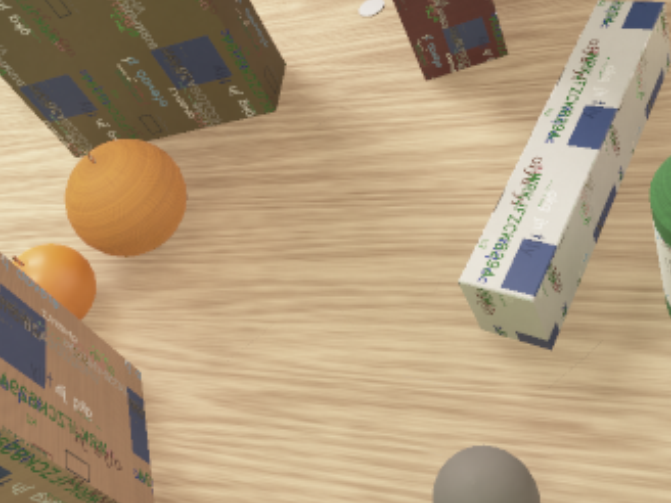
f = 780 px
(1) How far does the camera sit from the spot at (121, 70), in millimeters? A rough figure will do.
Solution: About 563 millimetres from the camera.
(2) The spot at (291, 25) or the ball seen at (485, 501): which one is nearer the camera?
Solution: the ball seen at (485, 501)
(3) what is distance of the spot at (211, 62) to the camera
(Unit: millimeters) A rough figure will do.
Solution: The depth is 548 millimetres.
